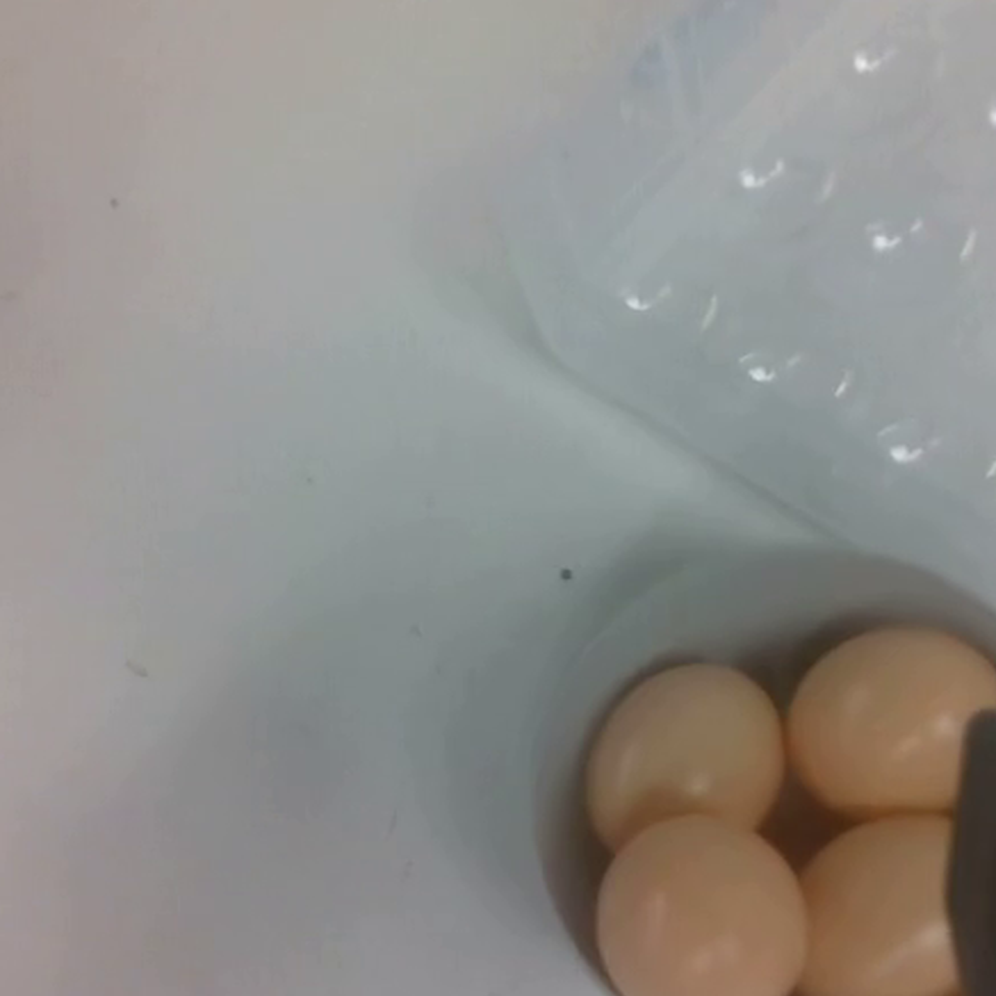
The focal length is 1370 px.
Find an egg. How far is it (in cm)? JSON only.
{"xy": [703, 912], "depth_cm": 26.7}
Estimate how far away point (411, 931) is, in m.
0.349
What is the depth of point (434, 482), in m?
0.417
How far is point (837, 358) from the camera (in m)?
0.389
